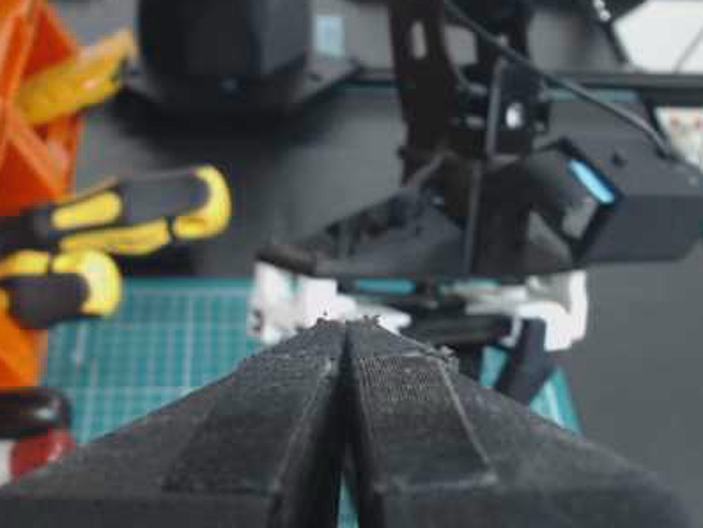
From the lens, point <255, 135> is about 770 mm away.
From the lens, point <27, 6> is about 405 mm away.
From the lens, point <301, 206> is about 717 mm away.
